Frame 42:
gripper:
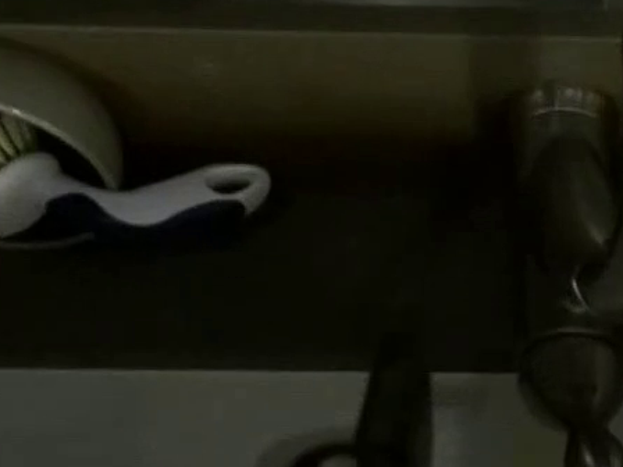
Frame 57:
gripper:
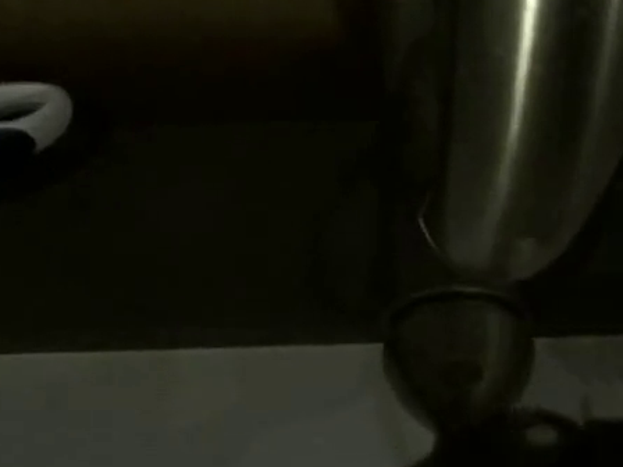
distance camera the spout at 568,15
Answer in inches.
6.0 in
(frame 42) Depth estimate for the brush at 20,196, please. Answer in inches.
20.8 in
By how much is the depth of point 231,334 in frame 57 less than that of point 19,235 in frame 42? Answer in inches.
5.3 in
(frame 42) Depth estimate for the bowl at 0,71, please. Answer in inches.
19.9 in
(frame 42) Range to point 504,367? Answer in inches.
21.7 in
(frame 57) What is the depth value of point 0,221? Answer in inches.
18.7 in
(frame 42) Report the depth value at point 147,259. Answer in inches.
23.5 in
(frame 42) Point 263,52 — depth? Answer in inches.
20.0 in
